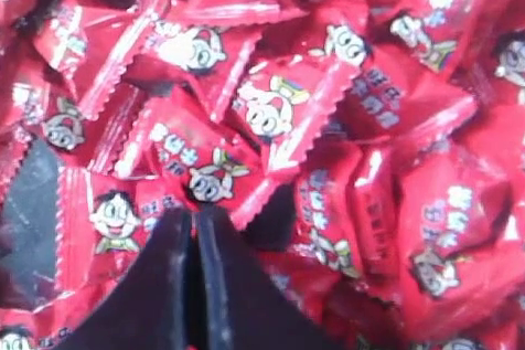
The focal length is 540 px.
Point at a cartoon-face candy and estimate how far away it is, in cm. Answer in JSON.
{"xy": [210, 189], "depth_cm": 12.7}
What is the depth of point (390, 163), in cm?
11.9
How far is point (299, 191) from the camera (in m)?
0.125
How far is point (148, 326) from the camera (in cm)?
7.2
